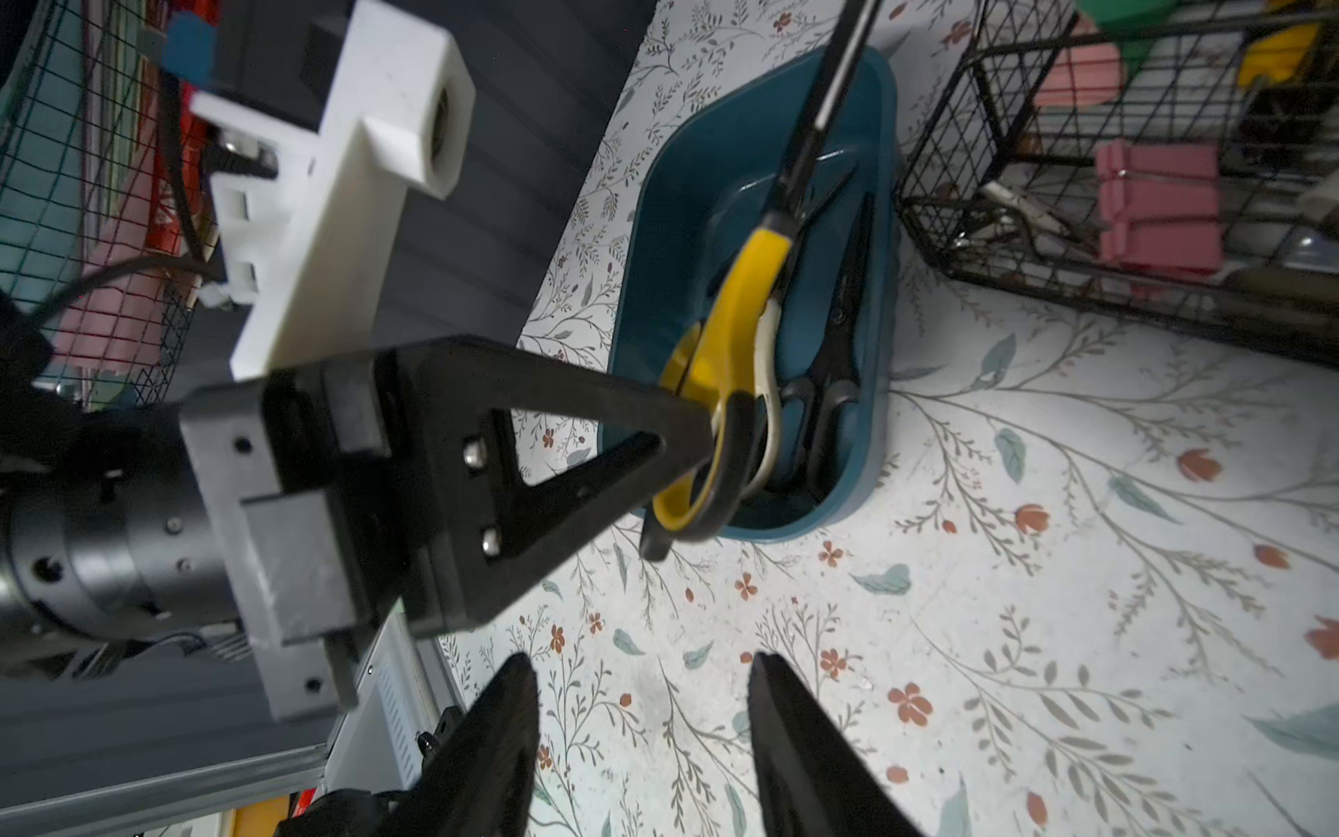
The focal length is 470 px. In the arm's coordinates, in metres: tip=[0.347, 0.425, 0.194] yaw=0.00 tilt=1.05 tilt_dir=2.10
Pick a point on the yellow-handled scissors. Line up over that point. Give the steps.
Yellow-handled scissors: at (708, 370)
Going straight down, the gripper lands at: (906, 642)
Gap right in the image ≈ 0.007 m (measured in the arm's xy plane; from this camera angle, the point appears left of the landing spot)
Gap up in the image ≈ 0.068 m
Image right, in the arm's axes = (cos(yaw), sin(yaw)) = (cos(0.00), sin(0.00)) = (1.000, 0.000)
Image up, in the arm's axes = (-sin(yaw), cos(yaw)) = (0.000, 1.000)
Move = gap right * image right + gap up * image up = 0.007 * (1.000, 0.000) + 0.068 * (0.000, 1.000) = (0.007, 0.068) m
Goal = tip + move = (0.347, 0.425) + (0.007, 0.068) = (0.354, 0.493) m
Distance to move = sqrt(0.007^2 + 0.068^2) = 0.068 m
Lined up to begin with (within 0.02 m)? 0.068 >= 0.02, so no
